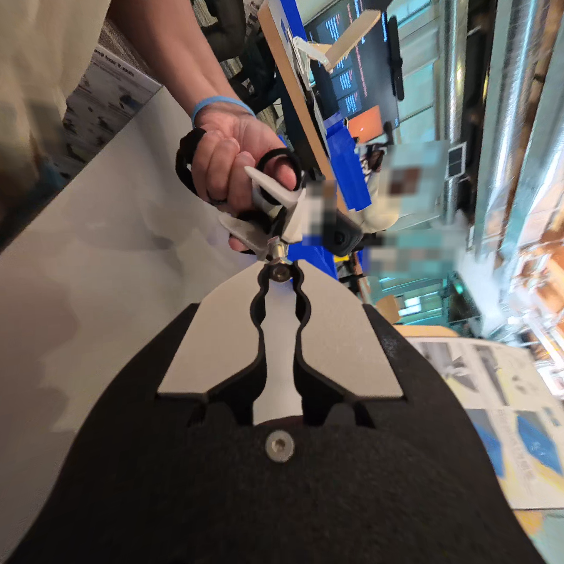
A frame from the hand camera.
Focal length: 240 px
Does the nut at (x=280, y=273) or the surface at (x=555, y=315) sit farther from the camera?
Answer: surface at (x=555, y=315)
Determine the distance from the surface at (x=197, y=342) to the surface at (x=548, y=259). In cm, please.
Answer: 518.5
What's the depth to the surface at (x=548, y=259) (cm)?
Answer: 345.7
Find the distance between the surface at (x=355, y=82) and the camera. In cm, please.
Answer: 317.1
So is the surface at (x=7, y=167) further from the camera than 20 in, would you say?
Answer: No.
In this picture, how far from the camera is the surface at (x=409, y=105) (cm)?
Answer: 447.3
